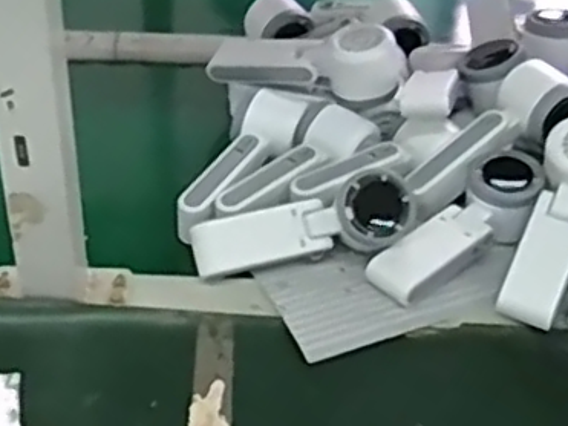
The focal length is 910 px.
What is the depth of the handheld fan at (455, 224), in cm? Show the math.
Opposite edges: (391, 298), (539, 163)
True size ≈ 15.2 cm
Size in pixels = sqrt((539 - 391)^2 + (298 - 163)^2) = 200 px
Depth = focal length * true size / size in pixels = 910 * 15.2 / 200 = 69.2 cm
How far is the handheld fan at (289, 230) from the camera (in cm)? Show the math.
Opposite edges: (196, 267), (414, 198)
True size ≈ 17.0 cm
Size in pixels = sqrt((414 - 196)^2 + (267 - 198)^2) = 229 px
Depth = focal length * true size / size in pixels = 910 * 17.0 / 229 = 67.6 cm
